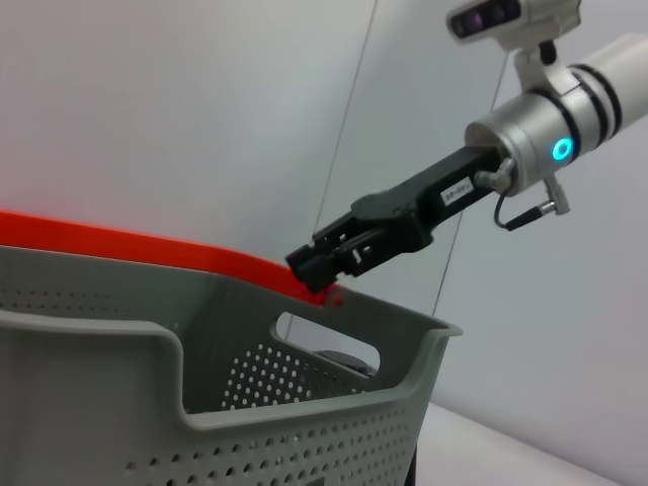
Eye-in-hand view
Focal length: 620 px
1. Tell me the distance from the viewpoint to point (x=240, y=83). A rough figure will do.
0.56 m
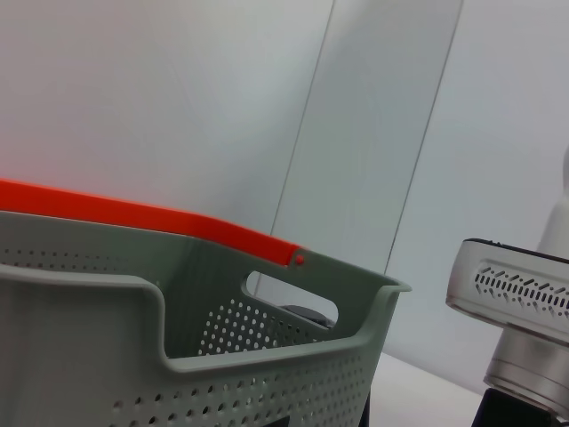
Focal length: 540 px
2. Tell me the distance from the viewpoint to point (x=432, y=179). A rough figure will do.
0.96 m
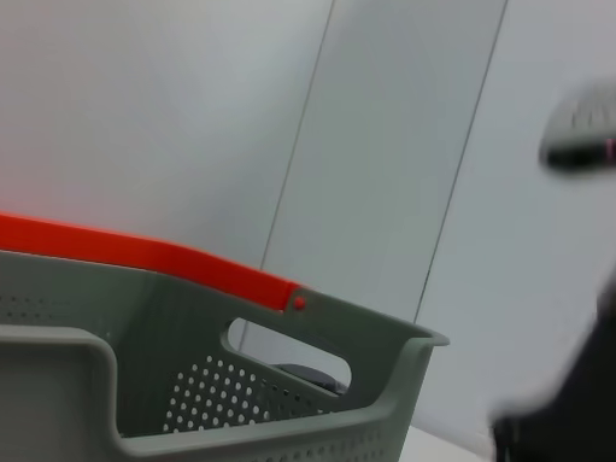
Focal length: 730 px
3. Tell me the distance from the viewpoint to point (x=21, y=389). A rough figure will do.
0.20 m
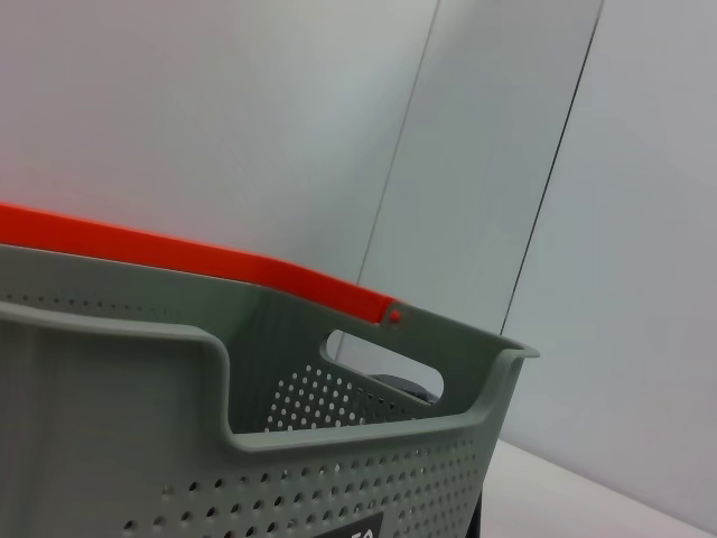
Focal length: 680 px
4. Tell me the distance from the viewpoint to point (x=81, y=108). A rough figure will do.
0.43 m
